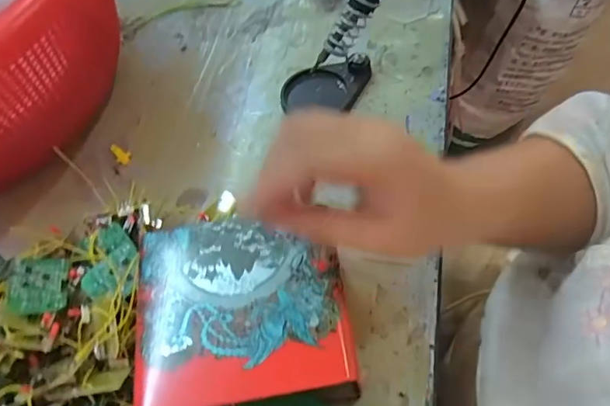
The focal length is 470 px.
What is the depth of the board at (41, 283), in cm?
31.4
